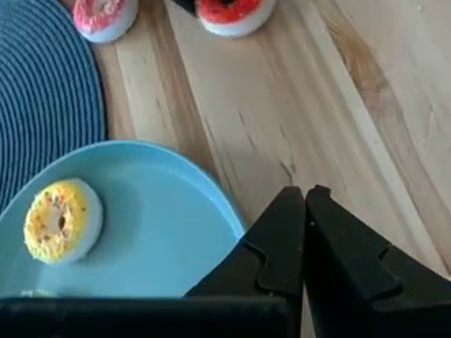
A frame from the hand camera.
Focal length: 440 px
Operator: Moving the tiny pink donut at (x=105, y=8) away from the photo's centre by pulling: which side is the puller on, right or left?
Robot: left
Operator: Would nudging the camera leftward bring the yellow donut at (x=55, y=221) closer to the middle of the view?
Robot: yes
Operator: Suppose two copies of the yellow donut at (x=55, y=221) slid sideways at the same speed in opposite directions. Which way, left or right, is the one that exits the photo last going?
Robot: right
